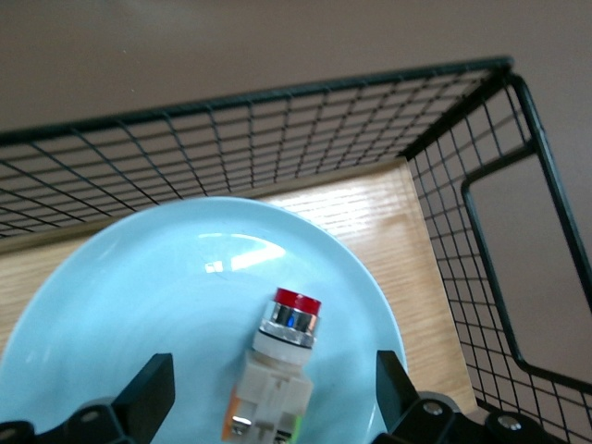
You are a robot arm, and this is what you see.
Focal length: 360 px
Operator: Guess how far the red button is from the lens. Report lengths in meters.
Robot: Approximately 0.18 m
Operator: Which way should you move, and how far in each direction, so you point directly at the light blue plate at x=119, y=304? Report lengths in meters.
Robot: 0.09 m to the left, 0.02 m up
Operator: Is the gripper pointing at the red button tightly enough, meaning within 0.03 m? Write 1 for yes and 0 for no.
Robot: 1
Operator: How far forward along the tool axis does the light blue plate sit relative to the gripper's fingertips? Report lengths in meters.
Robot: Approximately 0.03 m
